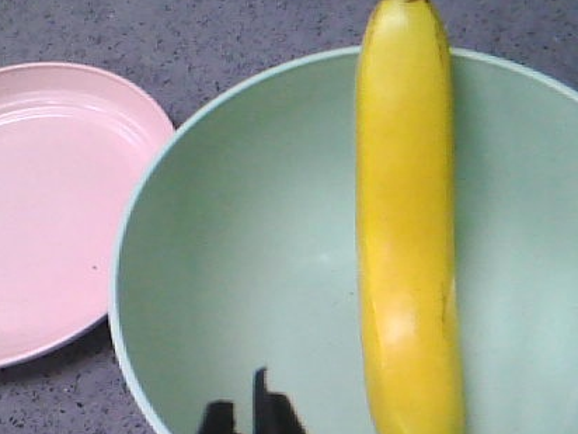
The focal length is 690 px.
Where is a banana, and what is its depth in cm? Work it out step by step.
Pixel: (404, 93)
Edges: (358, 256), (454, 252)
Apparent size = sqrt((454 - 358)**2 + (256 - 252)**2) = 96 px
Physical size ~ 3.8 cm
Depth = focal length * physical size / apparent size = 690 * 3.8 / 96 = 27.3 cm
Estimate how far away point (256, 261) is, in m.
0.321
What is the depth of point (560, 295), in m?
0.285
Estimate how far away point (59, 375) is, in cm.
34.1
